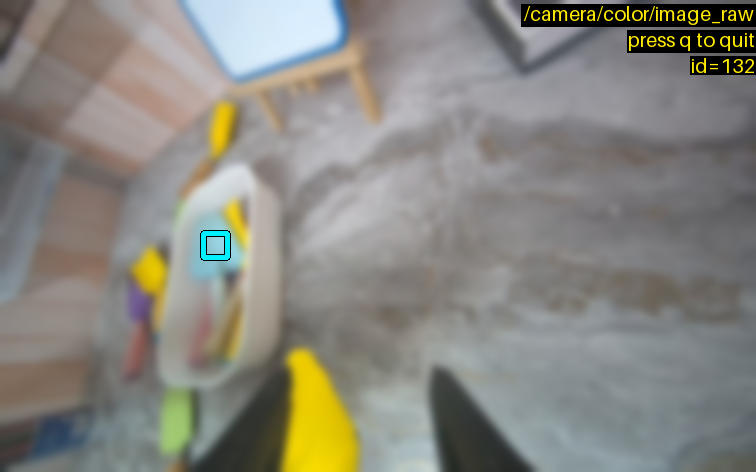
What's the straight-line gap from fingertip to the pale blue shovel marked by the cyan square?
35.3 centimetres.
